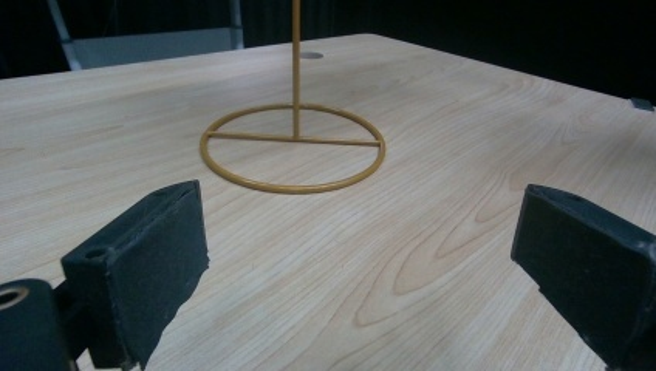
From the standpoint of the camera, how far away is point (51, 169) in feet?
0.800

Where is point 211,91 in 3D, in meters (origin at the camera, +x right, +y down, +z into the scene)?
(-0.137, -0.110, 0.392)

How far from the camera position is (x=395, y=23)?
1.641 meters

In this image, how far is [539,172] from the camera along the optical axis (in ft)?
0.931

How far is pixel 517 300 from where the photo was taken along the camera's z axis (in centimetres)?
17.2

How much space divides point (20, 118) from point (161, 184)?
19.2 cm

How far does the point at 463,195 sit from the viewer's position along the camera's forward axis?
0.813ft

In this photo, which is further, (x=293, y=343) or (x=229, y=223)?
(x=229, y=223)

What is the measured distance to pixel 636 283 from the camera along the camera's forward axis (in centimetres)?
6.1

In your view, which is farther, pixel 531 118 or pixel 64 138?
pixel 531 118

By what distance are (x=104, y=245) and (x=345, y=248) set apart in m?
0.148

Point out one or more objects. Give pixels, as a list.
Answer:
- base ring (291, 146)

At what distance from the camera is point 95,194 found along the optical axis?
0.223 meters

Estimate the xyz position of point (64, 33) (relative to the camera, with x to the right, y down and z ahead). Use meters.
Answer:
(-1.021, -0.592, 1.289)

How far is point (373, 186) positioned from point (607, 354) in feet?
0.616

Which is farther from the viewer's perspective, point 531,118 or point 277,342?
point 531,118

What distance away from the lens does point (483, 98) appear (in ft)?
1.436

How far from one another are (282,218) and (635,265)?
175 millimetres
